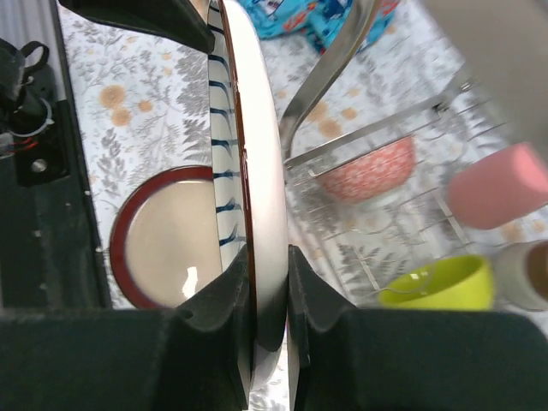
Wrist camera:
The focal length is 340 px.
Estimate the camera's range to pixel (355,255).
Pixel (355,255) sits about 0.437 m away.
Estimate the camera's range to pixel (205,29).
Pixel (205,29) sits about 0.190 m away.
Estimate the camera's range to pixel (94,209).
Pixel (94,209) sits about 0.458 m away.
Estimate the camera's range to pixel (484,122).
Pixel (484,122) sits about 0.490 m away.
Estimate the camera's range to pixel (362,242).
Pixel (362,242) sits about 0.441 m away.
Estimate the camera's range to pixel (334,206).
Pixel (334,206) sits about 0.456 m away.
